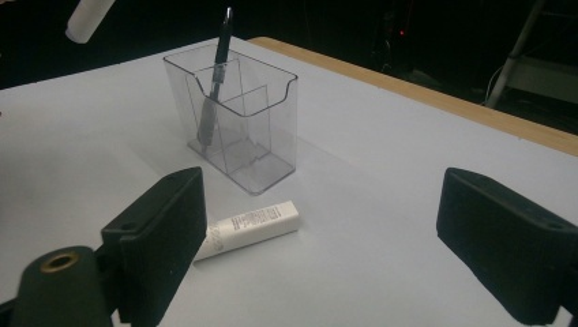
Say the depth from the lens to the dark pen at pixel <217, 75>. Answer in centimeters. That's 28.9 centimeters.
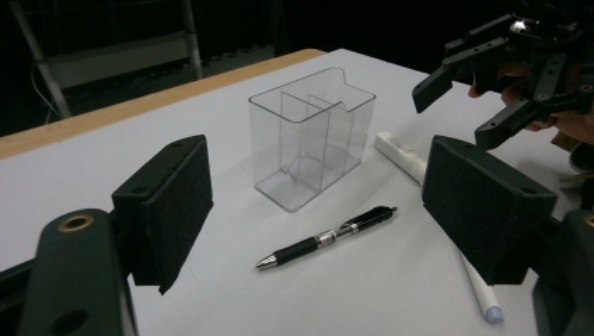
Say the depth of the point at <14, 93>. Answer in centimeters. That's 139.2 centimeters.
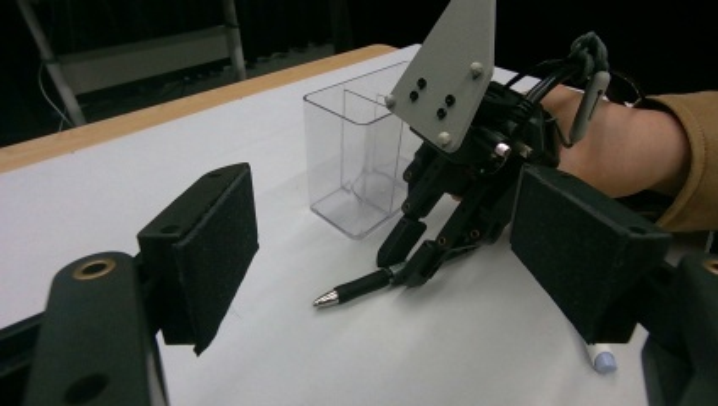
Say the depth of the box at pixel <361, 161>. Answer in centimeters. That's 24.8 centimeters.
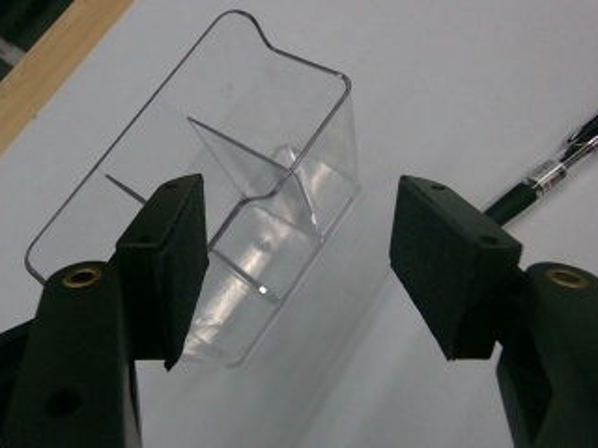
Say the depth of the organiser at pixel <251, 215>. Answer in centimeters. That's 14.2 centimeters.
